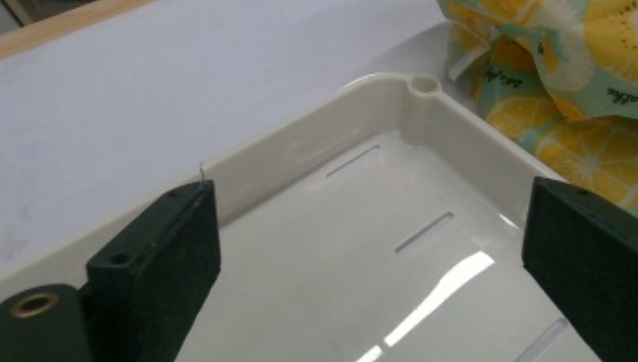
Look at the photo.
The distance between the lens and the surface at [503, 268] is 174 mm.
The image puts the surface at [455, 97] at a depth of 242 mm.
From the look of it, the surface at [431, 270] is 177 mm from the camera.
The surface at [19, 205] lies at roughly 223 mm from the camera.
The distance from the camera to the surface at [141, 26] is 318 mm.
From the viewpoint of this photo, the surface at [117, 84] is 278 mm away.
